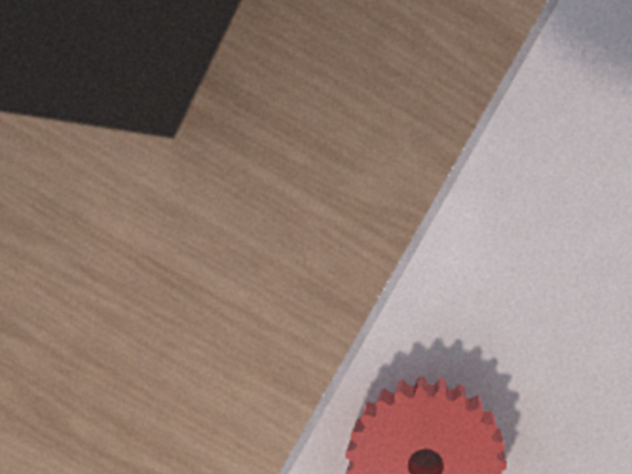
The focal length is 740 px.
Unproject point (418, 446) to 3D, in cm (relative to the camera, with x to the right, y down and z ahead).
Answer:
(2.2, 4.5, 15.4)

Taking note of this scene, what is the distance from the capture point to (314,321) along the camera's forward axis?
1.06m

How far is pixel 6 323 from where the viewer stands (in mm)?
1134

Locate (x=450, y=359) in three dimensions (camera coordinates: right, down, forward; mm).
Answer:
(30, 27, 161)

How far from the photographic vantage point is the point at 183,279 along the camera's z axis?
1.08 m

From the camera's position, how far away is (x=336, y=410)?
0.544 feet

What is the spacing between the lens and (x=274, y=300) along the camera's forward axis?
3.493ft

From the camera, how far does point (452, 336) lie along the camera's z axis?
16.0 centimetres

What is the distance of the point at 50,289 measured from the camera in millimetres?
1118

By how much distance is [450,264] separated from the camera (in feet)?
0.52

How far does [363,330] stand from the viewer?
0.17m

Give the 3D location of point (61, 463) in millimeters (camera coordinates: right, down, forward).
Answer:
(-377, 342, 1138)
